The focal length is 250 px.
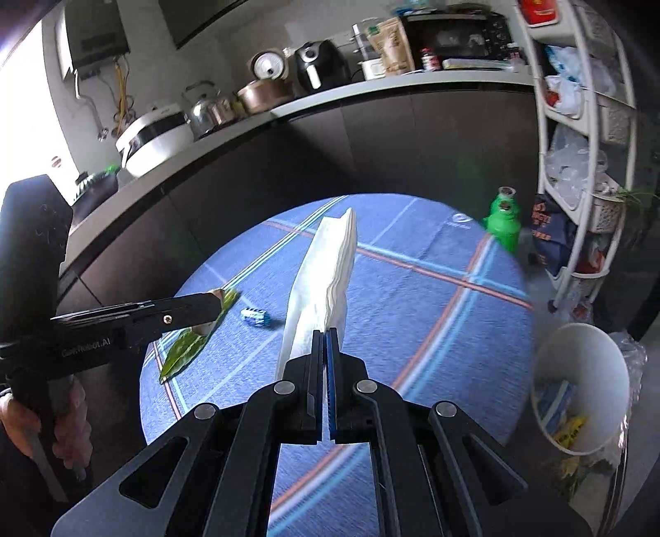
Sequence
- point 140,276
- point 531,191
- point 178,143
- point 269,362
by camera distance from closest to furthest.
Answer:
point 269,362 < point 140,276 < point 178,143 < point 531,191

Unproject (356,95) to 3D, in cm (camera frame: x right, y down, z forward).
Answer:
(13.8, -75.2, 84.3)

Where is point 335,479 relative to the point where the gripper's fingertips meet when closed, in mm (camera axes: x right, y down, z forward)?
(8, 120, 22)

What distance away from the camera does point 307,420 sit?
2.69 inches

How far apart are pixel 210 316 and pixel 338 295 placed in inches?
3.29

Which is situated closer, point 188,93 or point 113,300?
point 113,300

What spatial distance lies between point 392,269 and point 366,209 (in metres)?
0.176

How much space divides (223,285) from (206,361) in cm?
15.3

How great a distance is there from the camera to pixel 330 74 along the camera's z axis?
3.051 feet

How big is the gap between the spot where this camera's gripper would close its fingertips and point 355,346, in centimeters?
12.4

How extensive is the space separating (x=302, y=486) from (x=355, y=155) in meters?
1.139

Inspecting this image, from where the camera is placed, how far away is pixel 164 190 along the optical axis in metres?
0.571

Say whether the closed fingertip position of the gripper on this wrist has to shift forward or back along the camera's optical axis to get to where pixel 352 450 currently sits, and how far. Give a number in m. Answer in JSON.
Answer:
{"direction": "forward", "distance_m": 0.037}

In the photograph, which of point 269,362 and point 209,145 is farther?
point 209,145

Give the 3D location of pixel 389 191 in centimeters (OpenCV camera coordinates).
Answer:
(30.4, -39.9, 109.4)

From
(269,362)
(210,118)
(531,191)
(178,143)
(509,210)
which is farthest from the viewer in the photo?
(210,118)

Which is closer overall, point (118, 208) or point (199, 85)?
point (118, 208)

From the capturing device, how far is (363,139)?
96.7 cm

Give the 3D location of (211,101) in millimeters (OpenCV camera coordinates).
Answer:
(-535, -848, 916)

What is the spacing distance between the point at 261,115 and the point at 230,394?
42.85 inches

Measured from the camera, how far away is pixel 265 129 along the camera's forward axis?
3.157ft

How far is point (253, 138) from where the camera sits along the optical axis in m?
0.899

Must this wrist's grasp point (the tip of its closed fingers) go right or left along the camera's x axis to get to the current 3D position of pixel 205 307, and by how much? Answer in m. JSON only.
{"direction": "left", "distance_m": 0.075}

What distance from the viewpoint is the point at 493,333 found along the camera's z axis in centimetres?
19.6

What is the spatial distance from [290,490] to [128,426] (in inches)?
21.27

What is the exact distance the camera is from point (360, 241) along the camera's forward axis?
0.374 meters

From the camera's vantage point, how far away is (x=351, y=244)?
14.2 centimetres
